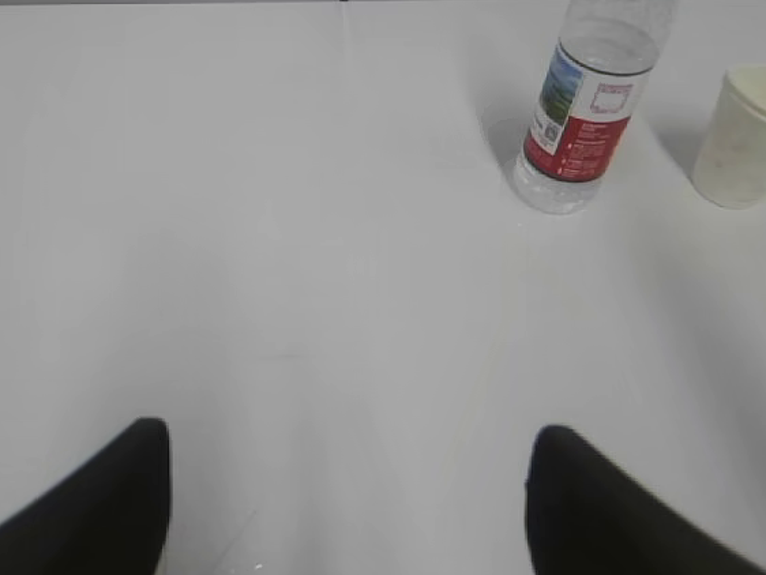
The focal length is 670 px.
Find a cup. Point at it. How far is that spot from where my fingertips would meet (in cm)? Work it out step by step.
Where the fingertips would meet: pixel (356, 452), depth: about 12.0 cm
Cup: pixel (746, 136), depth: about 45.5 cm
Ahead = object depth - fingertip depth = 45.5 - 12.0 = 33.5 cm
Right of the fingertips: about 26.8 cm
Down from the fingertips: about -12.5 cm
Total distance = sqrt(ahead^2 + right^2 + down^2) = sqrt(33.5^2 + 26.8^2 + (-12.5)^2) = 44.7 cm
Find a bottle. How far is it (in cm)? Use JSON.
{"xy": [582, 116], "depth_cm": 42.4}
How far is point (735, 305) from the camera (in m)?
0.44
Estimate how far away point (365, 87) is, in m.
0.58
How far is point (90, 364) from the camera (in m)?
0.39
